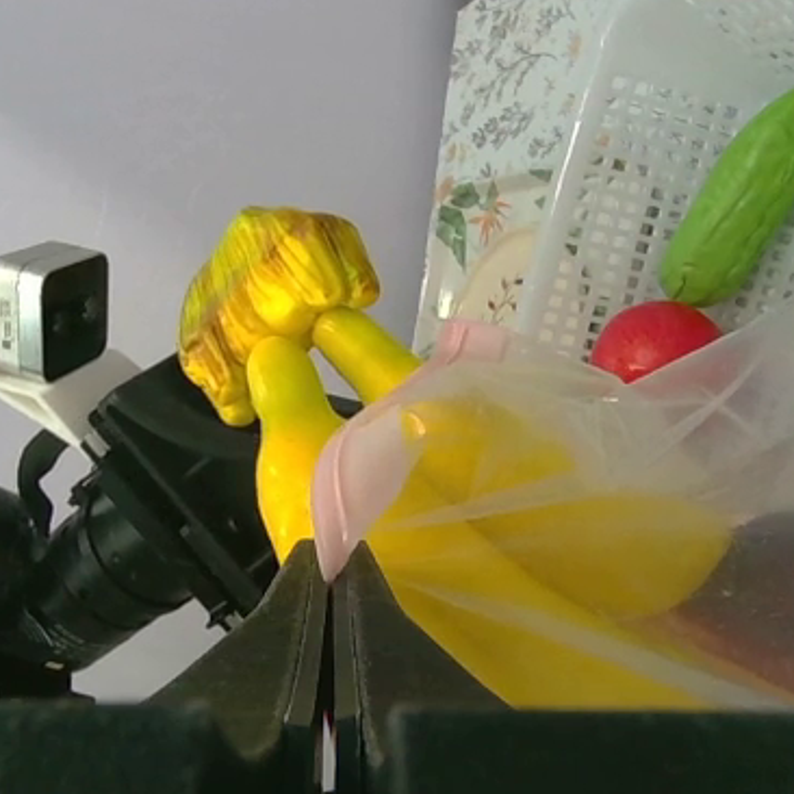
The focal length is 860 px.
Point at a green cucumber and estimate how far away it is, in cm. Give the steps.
Pixel: (758, 181)
Edges: (717, 165), (788, 210)
Span in pixels = √((788 − 717)² + (210 − 165)²) = 84 px
Actual span ≈ 4.3 cm
Depth = focal length × actual span ÷ span in pixels = 860 × 4.3 ÷ 84 = 44.0 cm
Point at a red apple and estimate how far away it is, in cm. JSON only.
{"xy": [647, 337], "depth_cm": 45.3}
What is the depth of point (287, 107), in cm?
86.4
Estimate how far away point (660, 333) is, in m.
0.452
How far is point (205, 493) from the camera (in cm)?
28.8
